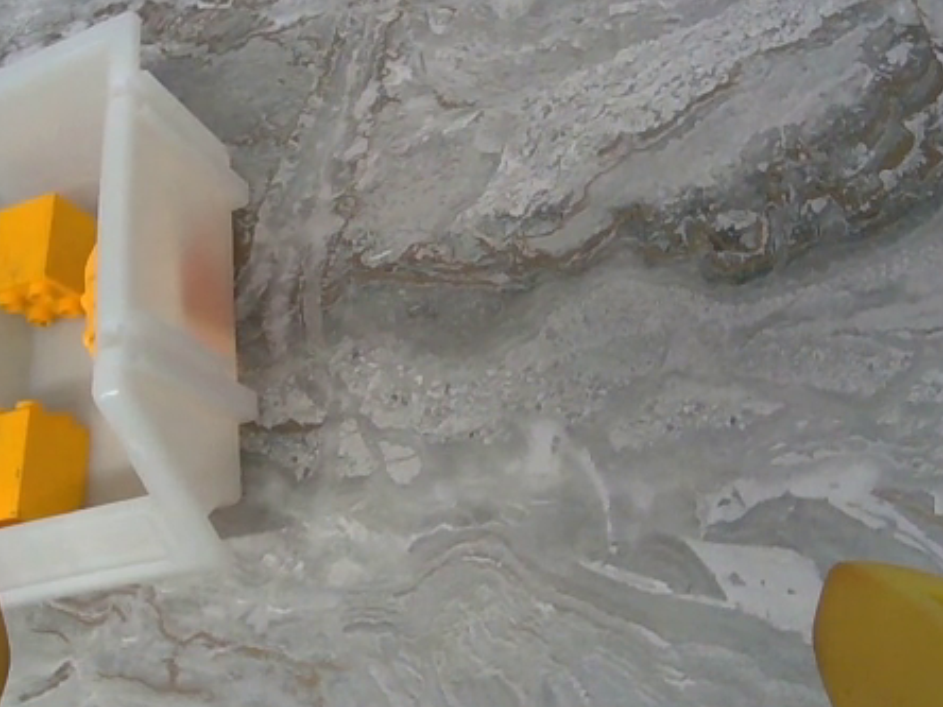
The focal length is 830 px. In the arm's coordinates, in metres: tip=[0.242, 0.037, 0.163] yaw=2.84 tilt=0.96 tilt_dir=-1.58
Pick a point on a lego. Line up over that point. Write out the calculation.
Lego: at (24, 455)
Spot straight below the gripper: (634, 662)
Offset right in the image ≈ -0.191 m
Offset up in the image ≈ 0.071 m
Image right, in the arm's axes = (cos(yaw), sin(yaw)) = (cos(2.84), sin(2.84)) = (-0.955, 0.297)
Image up, in the arm's axes = (-sin(yaw), cos(yaw)) = (-0.297, -0.955)
Move = offset right * image right + offset up * image up = -0.191 * (-0.955, 0.297) + 0.071 * (-0.297, -0.955) = (0.161, -0.125) m
New position = tip + move = (0.242, 0.037) + (0.161, -0.125) = (0.403, -0.088) m
Length of the move = sqrt(0.161^2 + (-0.125)^2) = 0.204 m
Already lined up (within 0.02 m)? 0.204 >= 0.02, so no
